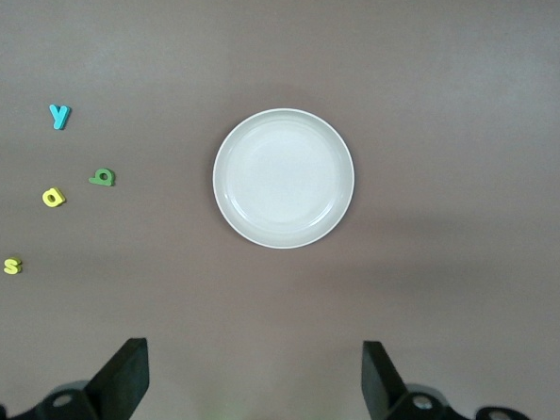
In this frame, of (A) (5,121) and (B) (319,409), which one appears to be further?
(B) (319,409)

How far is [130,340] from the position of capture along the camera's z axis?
0.149 m

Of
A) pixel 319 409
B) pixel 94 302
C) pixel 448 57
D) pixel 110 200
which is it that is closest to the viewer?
pixel 448 57

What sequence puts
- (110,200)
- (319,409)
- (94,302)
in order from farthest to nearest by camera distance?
(319,409), (94,302), (110,200)

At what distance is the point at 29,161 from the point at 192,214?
244 mm

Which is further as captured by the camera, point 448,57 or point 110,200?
point 110,200

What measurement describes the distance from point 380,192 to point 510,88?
23.1cm

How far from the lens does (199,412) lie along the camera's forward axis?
0.628 meters

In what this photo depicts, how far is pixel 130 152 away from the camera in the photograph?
0.524m

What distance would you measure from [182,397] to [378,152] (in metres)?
0.521

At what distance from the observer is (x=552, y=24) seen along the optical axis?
49.4 centimetres

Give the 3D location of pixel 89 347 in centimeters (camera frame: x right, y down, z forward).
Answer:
(-31.5, 22.8, 59.5)

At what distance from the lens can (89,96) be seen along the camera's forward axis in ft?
1.660

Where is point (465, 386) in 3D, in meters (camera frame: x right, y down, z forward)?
(0.321, 0.307, 0.620)

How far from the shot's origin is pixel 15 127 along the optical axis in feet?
1.686

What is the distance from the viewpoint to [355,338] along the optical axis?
59.7 cm

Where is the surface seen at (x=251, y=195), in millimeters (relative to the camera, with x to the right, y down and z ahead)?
(-42, -21, 535)

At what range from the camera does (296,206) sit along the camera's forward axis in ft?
1.775

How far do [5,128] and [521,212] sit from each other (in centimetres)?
76.9

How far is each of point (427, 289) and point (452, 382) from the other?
186 mm

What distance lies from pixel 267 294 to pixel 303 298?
0.057m

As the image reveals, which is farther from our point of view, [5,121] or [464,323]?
[464,323]

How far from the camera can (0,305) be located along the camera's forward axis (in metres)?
0.575
